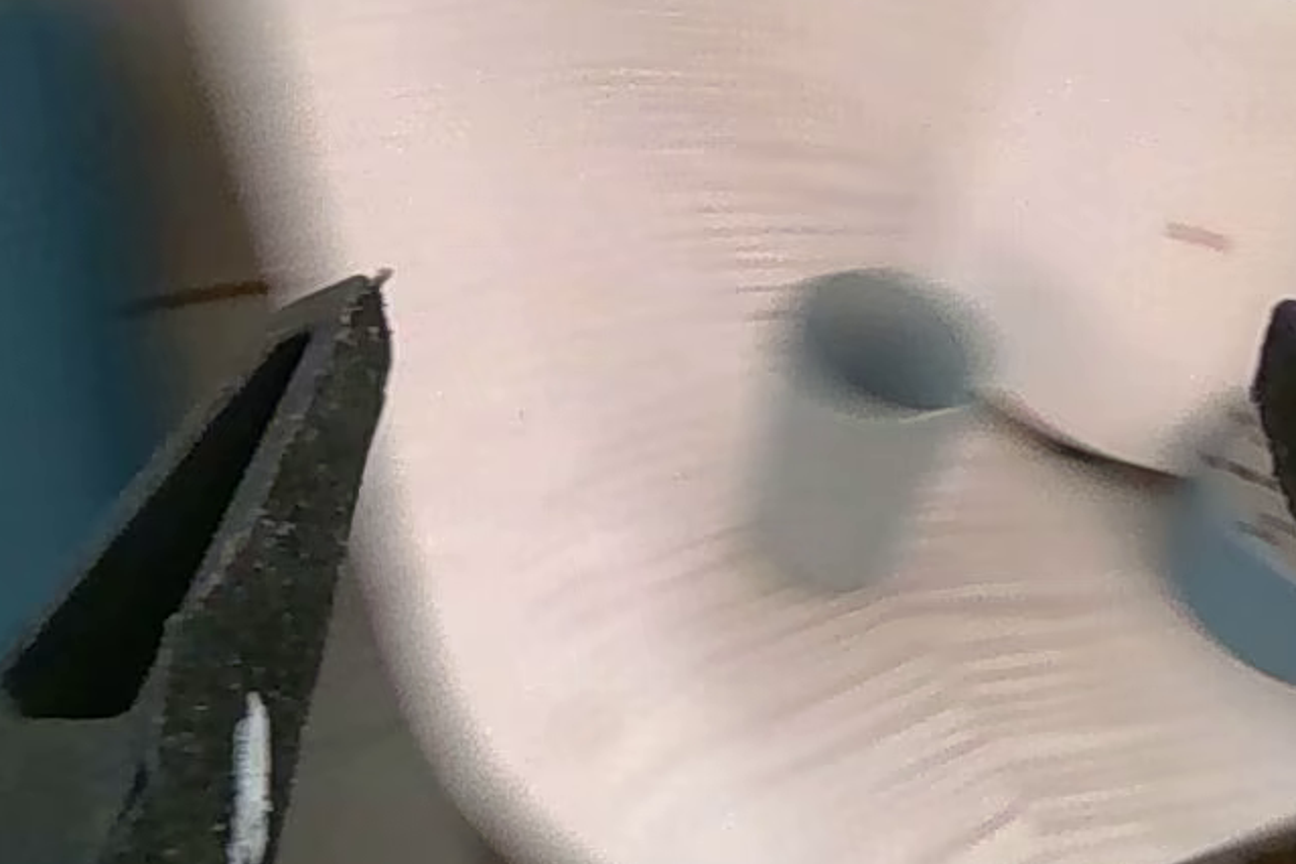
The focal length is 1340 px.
Query: What width must the gripper clear to close on the cup at pixel <879, 362>? Tell me briefly.
Result: Just about 6.3 centimeters.
Query: What depth would a depth sensor at the camera report for the cup at pixel <879, 362>? Tell me briefly.
Result: Close to 49.1 centimeters.
